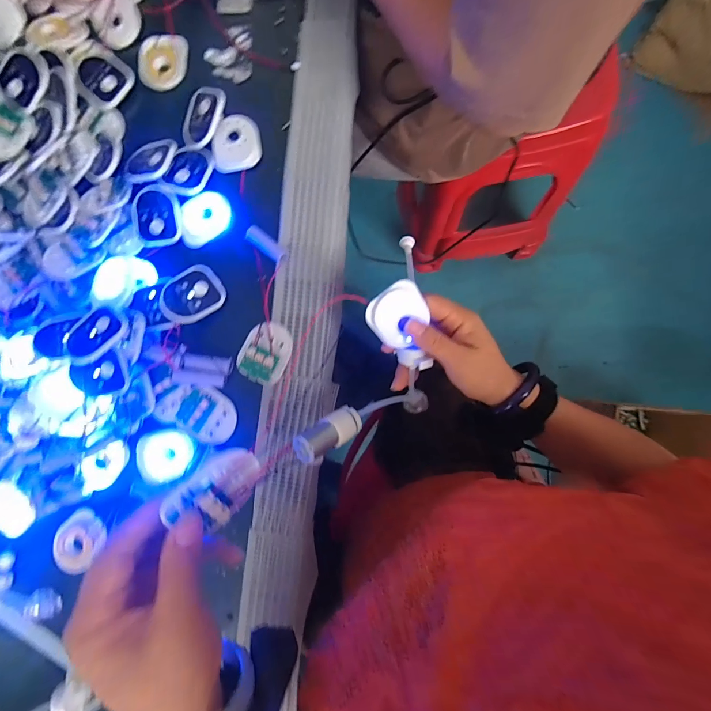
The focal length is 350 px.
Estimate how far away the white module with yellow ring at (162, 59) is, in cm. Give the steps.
Opposite edges: (162, 34), (162, 92)
Actual size ≈ 6.4 cm
Apparent size = 92 - 34 = 58 px
Distance = focal length · actual size / apparent size = 350 · 6.4 / 58 = 38.6 cm
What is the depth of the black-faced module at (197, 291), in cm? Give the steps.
Opposite edges: (162, 313), (219, 278)
Actual size ≈ 6.9 cm
Apparent size = √((219 - 162)² + (313 - 278)²) = 67 px
Distance = focal length · actual size / apparent size = 350 · 6.9 / 67 = 36.0 cm
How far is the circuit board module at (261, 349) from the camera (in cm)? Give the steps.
Opposite edges: (279, 324), (251, 381)
Actual size ≈ 6.3 cm
Apparent size = √((279 - 251)² + (381 - 324)²) = 64 px
Distance = focal length · actual size / apparent size = 350 · 6.3 / 64 = 34.5 cm
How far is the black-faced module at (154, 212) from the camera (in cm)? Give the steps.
Opposite edges: (156, 184), (156, 247)
Actual size ≈ 6.6 cm
Apparent size = 247 - 184 = 63 px
Distance = focal length · actual size / apparent size = 350 · 6.6 / 63 = 36.7 cm
